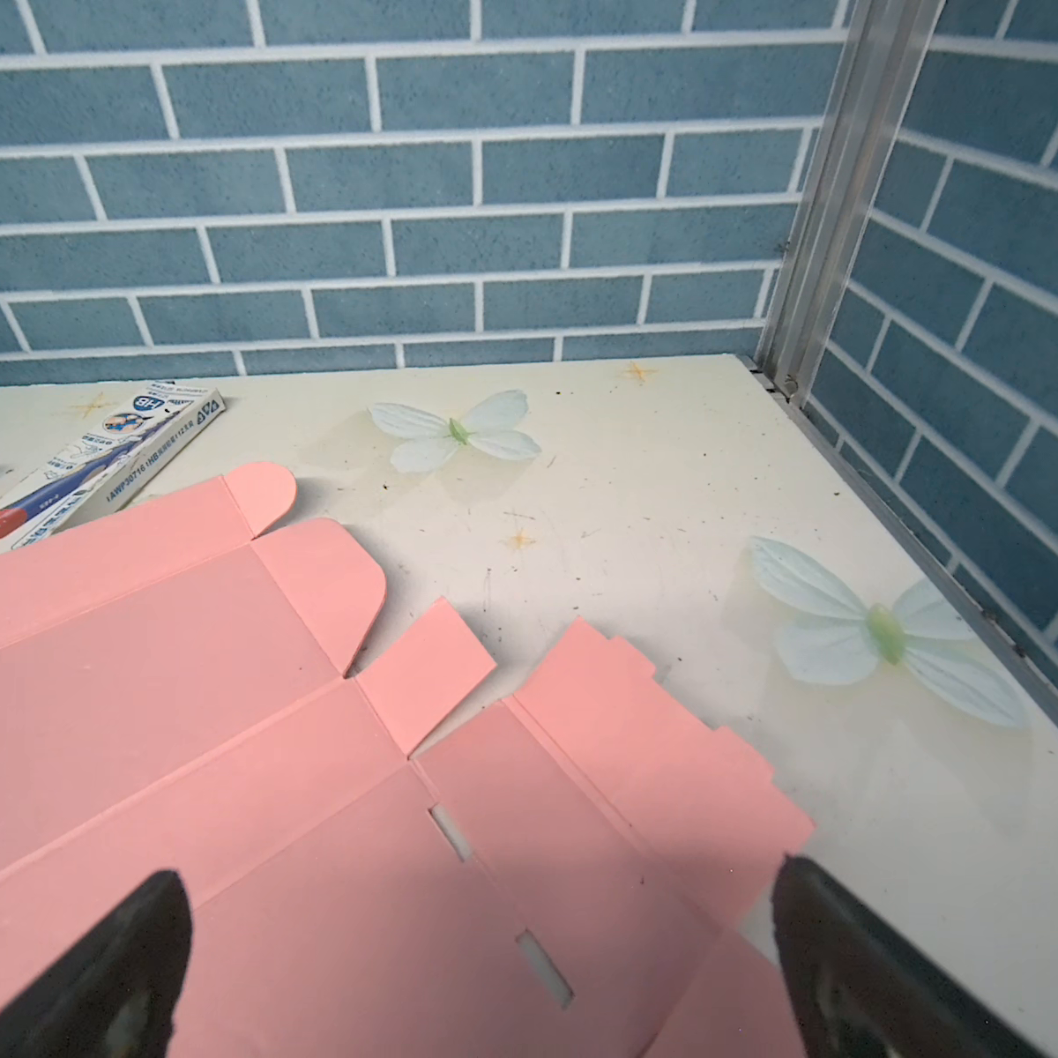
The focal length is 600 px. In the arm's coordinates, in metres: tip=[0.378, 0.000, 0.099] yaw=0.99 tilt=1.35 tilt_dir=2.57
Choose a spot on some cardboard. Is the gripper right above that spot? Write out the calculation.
Cardboard: at (119, 721)
Where the gripper would land: (475, 1057)
Gap right in the picture ≈ -0.128 m
Gap up in the picture ≈ 0.091 m
Picture right, in the arm's axes = (cos(yaw), sin(yaw)) = (cos(0.99), sin(0.99)) = (0.549, 0.836)
Picture up, in the arm's axes = (-sin(yaw), cos(yaw)) = (-0.836, 0.549)
Move = gap right × picture right + gap up × picture up = -0.128 × (0.549, 0.836) + 0.091 × (-0.836, 0.549) = (-0.146, -0.057) m
Goal = tip + move = (0.378, 0.000) + (-0.146, -0.057) = (0.232, -0.057) m
Length of the move = √((-0.146)² + (-0.057)²) = 0.157 m
Lined up (within 0.02 m)? 0.157 ≥ 0.02, so no
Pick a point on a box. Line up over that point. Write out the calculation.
Box: at (101, 468)
Where the gripper would land: (475, 1057)
Gap right in the picture ≈ -0.201 m
Gap up in the picture ≈ 0.240 m
Picture right, in the arm's axes = (cos(yaw), sin(yaw)) = (cos(0.99), sin(0.99)) = (0.549, 0.836)
Picture up, in the arm's axes = (-sin(yaw), cos(yaw)) = (-0.836, 0.549)
Move = gap right × picture right + gap up × picture up = -0.201 × (0.549, 0.836) + 0.240 × (-0.836, 0.549) = (-0.311, -0.036) m
Goal = tip + move = (0.378, 0.000) + (-0.311, -0.036) = (0.067, -0.036) m
Length of the move = √((-0.311)² + (-0.036)²) = 0.313 m
Already lined up (within 0.02 m)? 0.313 ≥ 0.02, so no
